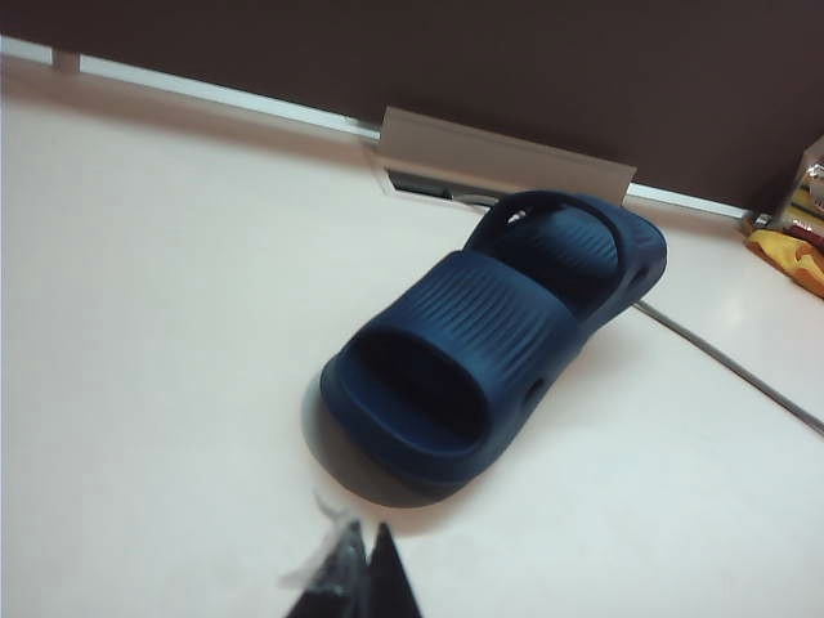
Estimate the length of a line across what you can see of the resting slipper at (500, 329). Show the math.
Real size ≈ 10.3 cm
Endpoints: (434, 266), (553, 380)
Apparent size = √((553 − 434)² + (380 − 266)²) = 165 px
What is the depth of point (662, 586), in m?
0.308
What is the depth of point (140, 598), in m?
0.222
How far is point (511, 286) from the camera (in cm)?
35.6
